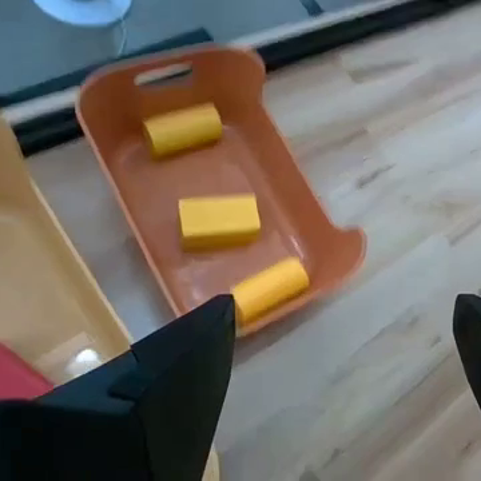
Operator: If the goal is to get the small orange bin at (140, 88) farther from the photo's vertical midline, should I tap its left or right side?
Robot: Right.
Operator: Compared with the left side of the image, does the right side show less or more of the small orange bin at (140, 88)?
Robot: Less.
